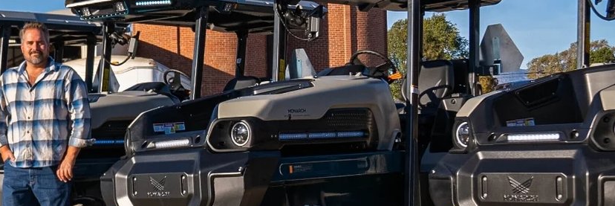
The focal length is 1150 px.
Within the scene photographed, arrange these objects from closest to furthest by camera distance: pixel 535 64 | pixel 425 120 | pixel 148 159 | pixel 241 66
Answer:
pixel 148 159, pixel 425 120, pixel 241 66, pixel 535 64

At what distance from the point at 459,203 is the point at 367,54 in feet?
10.2

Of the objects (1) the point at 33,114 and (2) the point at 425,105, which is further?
(2) the point at 425,105

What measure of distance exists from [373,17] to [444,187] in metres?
37.2

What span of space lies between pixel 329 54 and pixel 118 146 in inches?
1383

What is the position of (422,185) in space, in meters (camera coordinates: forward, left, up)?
(8.19, -0.80, -0.58)

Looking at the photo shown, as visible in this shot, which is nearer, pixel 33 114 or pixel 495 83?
pixel 33 114

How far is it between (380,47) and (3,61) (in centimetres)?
3431

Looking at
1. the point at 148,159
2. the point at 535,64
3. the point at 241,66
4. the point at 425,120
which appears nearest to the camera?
the point at 148,159

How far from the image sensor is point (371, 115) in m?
8.03

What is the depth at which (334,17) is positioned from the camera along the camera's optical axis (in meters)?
43.7

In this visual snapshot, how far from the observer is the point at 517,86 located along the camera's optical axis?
751 cm

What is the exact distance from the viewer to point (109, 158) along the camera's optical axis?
30.5ft

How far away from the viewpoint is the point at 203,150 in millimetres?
7108

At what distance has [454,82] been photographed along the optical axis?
371 inches

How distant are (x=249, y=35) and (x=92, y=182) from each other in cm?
278

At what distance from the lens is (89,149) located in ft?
30.1

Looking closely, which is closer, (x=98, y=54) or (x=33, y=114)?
(x=33, y=114)

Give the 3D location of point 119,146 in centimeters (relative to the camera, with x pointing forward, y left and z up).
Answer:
(938, 155, -36)

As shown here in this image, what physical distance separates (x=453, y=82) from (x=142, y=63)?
12.9m

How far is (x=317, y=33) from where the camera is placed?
894cm

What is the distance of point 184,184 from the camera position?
6957 millimetres

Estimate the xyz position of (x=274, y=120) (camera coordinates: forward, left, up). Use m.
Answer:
(7.22, 0.21, -0.11)
